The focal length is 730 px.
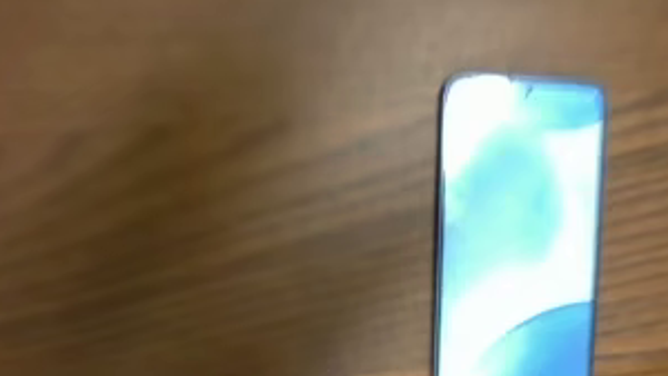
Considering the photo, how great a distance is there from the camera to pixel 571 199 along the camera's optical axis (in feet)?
1.043

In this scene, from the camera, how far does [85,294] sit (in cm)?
32.8

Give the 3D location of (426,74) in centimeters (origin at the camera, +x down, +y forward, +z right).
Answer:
(-5.1, 32.3, 4.2)

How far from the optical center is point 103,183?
1.065 ft

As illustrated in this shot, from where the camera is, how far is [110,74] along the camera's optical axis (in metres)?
0.322

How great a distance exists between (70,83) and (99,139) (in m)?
0.025

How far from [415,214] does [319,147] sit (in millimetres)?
52

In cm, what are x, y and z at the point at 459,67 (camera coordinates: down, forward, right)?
(-5.4, 32.3, 5.7)

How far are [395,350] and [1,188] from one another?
17.8 centimetres

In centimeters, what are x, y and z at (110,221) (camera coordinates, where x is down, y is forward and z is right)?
(1.4, 32.6, -9.1)

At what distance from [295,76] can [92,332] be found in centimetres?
13.8

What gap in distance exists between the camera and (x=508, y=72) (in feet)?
1.058

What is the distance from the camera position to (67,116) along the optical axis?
12.71 inches

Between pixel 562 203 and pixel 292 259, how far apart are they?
0.404ft

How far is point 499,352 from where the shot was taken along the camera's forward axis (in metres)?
0.323

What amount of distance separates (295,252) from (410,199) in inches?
2.21

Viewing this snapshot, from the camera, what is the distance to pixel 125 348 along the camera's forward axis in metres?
0.329

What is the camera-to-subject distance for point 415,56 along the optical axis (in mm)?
322
